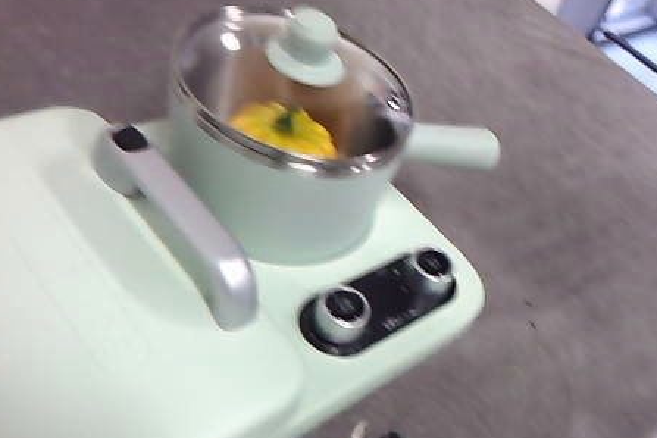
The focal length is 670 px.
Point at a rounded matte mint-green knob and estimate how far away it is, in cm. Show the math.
Location: (300, 53)
Endpoints: (285, 29), (342, 76)
Apparent size = √((342 - 285)² + (76 - 29)²) = 74 px
True size ≈ 4.3 cm
Distance = focal length · true size / apparent size = 670 · 4.3 / 74 = 38.9 cm
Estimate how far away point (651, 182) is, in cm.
77.1
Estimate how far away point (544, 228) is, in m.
0.656
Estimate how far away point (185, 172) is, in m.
0.426
